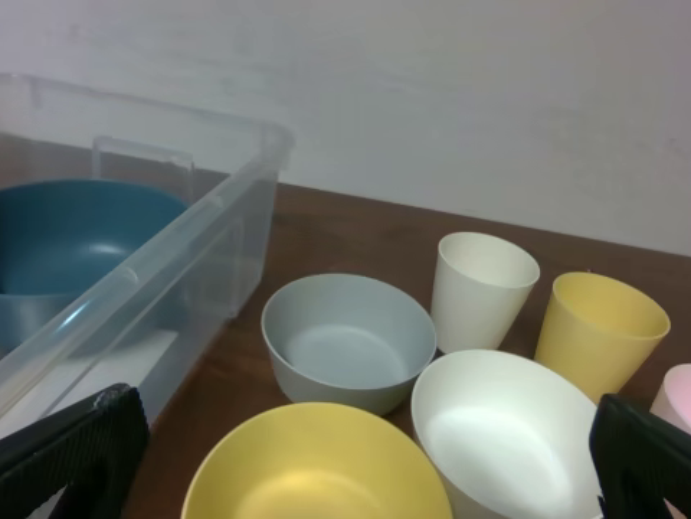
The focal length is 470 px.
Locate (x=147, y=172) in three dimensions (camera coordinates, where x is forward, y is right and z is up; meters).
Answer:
(0.414, -0.173, 0.076)

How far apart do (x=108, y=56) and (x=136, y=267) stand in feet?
1.630

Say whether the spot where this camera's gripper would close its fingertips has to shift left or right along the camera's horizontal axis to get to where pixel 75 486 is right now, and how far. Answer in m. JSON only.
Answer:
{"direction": "left", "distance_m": 0.051}

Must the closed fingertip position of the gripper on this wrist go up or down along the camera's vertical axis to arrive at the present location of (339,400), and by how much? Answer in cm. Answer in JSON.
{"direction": "down", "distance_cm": 4.9}

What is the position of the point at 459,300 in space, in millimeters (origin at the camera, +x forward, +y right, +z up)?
(336, 83, -30)

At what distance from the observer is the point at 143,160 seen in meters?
0.410

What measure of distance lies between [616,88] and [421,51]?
22.5 cm

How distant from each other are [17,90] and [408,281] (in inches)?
15.09

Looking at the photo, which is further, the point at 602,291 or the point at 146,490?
the point at 602,291

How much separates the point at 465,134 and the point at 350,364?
0.341 metres

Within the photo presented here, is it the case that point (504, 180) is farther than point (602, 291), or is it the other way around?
point (504, 180)

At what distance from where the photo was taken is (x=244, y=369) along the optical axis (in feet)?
1.099

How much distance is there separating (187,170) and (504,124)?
365mm

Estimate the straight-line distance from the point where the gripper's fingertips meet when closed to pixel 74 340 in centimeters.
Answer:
11.5

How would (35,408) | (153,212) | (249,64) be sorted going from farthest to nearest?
1. (249,64)
2. (153,212)
3. (35,408)

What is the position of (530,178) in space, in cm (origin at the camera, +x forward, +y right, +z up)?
(57.7, 23.2, 10.2)

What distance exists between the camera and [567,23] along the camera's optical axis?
0.489 meters

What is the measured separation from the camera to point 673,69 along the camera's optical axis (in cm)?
49.5

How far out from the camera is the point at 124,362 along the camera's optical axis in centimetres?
22.0

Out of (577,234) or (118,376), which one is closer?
(118,376)

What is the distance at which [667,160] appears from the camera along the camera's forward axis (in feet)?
1.780

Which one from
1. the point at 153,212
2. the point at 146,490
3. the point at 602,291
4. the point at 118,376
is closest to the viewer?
the point at 118,376

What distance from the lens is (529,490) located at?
0.277 metres

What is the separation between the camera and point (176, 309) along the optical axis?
262mm

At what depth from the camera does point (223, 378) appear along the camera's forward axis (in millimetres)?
326

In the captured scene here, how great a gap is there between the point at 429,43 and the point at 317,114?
15.4cm

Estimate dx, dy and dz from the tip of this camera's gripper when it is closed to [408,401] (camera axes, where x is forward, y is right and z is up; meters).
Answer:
(0.231, 0.041, -0.065)
